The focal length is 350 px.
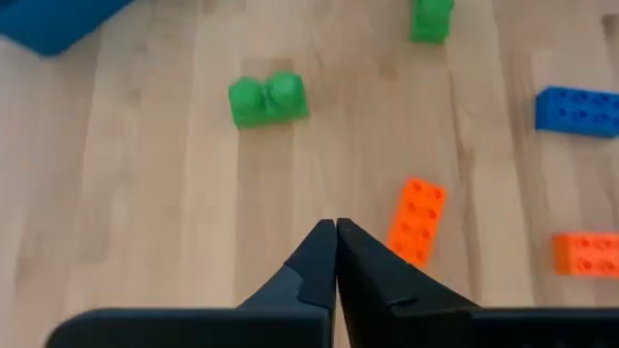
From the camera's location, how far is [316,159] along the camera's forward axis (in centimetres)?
30.1

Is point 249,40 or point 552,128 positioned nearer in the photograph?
point 552,128

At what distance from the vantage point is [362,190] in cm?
29.4

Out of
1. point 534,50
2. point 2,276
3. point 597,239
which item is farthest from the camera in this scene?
point 534,50

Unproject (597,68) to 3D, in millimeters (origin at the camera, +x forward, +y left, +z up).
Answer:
(315, -255, 93)

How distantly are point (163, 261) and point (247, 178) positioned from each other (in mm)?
97

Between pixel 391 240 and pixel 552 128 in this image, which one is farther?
pixel 552 128

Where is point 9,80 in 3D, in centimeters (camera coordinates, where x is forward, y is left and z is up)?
(32.8, 28.8, 9.0)

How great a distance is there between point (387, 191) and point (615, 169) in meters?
0.189

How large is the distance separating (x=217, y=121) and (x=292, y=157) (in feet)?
0.248

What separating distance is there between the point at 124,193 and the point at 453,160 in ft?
0.929

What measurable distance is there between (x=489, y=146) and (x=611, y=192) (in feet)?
0.335

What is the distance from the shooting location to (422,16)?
0.303 metres

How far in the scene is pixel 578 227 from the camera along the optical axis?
0.925 ft

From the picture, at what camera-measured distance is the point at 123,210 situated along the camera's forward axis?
29.5 cm

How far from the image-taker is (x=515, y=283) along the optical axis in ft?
0.894

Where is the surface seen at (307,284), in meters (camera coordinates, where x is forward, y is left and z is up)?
(0.065, 0.000, -0.021)

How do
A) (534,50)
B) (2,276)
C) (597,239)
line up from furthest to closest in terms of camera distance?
(534,50) → (2,276) → (597,239)

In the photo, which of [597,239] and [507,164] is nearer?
[597,239]

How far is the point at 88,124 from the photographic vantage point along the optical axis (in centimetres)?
31.6

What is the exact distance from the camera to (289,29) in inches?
13.09

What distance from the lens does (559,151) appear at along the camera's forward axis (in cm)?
29.7

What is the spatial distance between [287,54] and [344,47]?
2.07 inches
